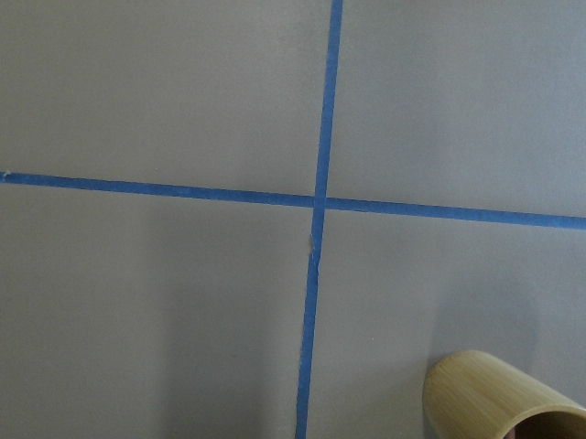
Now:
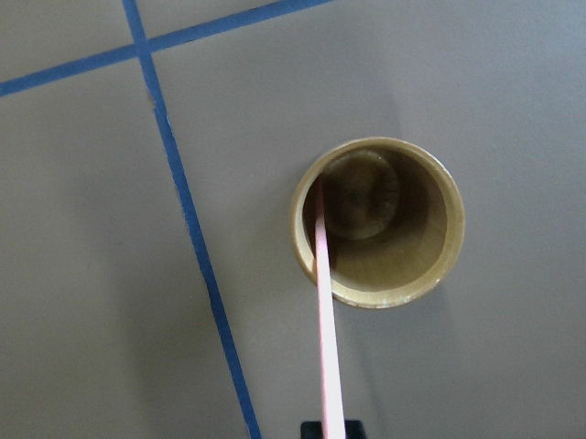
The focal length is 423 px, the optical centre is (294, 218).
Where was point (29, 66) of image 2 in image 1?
[221, 183]
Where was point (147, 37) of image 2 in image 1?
[327, 195]
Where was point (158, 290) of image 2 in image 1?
[251, 411]
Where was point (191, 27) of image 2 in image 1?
[366, 201]
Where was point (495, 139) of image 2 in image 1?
out of view
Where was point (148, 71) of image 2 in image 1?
[317, 222]
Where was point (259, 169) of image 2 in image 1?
[381, 336]
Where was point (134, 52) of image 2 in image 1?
[311, 203]
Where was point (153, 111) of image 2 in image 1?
[308, 254]
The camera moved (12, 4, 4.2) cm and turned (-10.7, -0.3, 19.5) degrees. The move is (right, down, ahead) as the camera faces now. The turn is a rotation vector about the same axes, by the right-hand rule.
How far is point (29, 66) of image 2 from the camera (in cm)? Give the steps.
Match in image 1: (221, 183)
Lens distortion: small
Without the rotation = (221, 183) rotated by (10.7, 0.3, -19.5) degrees = (200, 130)
Shift in x = 200 - 29 = 171 px
Pixels from centre = 200 - 294 = -94 px
Depth = (focal length * move right - pixels from centre * move ahead) / shift = (423 * 12 - (-94) * 4.2) / 171 = (5076 - (-394.8)) / 171 = 5470.8 / 171 = 32.0 cm
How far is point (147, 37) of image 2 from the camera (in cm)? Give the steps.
Match in image 1: (327, 195)
Lens distortion: small
Without the rotation = (327, 195) rotated by (10.7, 0.3, -19.5) degrees = (307, 105)
Shift in x = 307 - 147 = 160 px
Pixels from centre = 307 - 294 = 13 px
Depth = (focal length * move right - pixels from centre * move ahead) / shift = (423 * 12 - 13 * 4.2) / 160 = (5076 - 54.6) / 160 = 5021.4 / 160 = 31.4 cm
